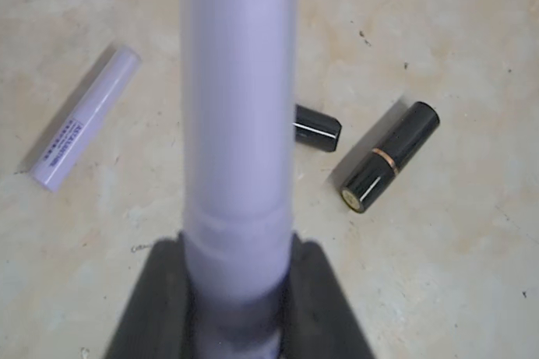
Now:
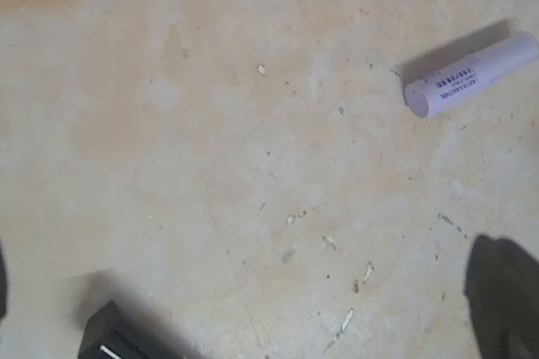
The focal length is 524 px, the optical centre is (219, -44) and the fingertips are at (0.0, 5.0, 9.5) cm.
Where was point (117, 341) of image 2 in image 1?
out of view
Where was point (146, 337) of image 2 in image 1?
out of view
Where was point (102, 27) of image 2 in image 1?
out of view
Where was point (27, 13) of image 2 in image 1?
out of view
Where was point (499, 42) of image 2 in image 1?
[100, 73]
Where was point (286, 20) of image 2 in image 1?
out of view
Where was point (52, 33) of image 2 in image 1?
out of view
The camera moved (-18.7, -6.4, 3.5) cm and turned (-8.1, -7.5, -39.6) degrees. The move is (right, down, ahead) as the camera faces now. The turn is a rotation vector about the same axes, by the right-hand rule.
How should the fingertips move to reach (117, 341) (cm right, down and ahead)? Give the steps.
Same point in image 1: out of view, so can't triangulate
Estimated depth: about 18.9 cm
Right of the camera: about -3.7 cm
Down from the camera: about 13.0 cm
From the fingertips = (right, down, depth) - fingertips = (-3.7, 13.0, 18.9) - (0.0, 5.0, 9.5) = (-3.7, 8.0, 9.4) cm
If I closed now, would that point be between the fingertips? no
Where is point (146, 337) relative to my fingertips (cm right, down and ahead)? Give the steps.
Same point in image 1: out of view, so can't triangulate
Estimated depth: about 19.5 cm
Right of the camera: about -2.8 cm
Down from the camera: about 13.2 cm
From the fingertips = (right, down, depth) - fingertips = (-2.8, 13.2, 19.5) - (0.0, 5.0, 9.5) = (-2.8, 8.2, 10.0) cm
If I closed now, would that point be between the fingertips? no
